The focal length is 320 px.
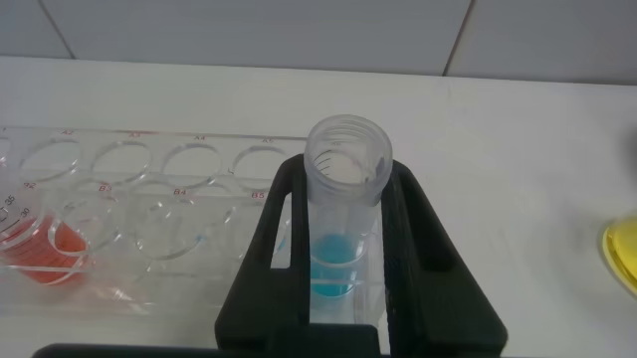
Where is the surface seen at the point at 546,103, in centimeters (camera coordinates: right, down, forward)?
(23.3, -8.0, 32.3)

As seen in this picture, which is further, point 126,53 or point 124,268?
point 126,53

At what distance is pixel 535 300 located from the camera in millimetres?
198

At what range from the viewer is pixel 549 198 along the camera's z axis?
0.249 m

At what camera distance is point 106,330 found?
0.178m

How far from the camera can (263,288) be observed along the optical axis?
7.6cm

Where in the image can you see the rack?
[149,199]

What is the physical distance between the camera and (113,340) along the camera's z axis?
0.175 metres

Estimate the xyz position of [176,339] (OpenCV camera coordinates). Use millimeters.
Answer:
(-77, 86, 177)

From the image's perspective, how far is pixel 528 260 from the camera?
215 millimetres

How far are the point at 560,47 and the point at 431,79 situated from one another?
0.126 m

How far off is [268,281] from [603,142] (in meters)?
0.351

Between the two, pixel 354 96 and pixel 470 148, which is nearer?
pixel 470 148

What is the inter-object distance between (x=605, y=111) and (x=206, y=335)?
0.407 metres

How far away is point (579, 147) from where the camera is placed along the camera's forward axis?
28.5 centimetres

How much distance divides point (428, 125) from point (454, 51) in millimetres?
93

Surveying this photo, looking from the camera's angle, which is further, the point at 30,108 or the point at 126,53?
the point at 126,53

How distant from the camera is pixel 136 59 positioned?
340mm
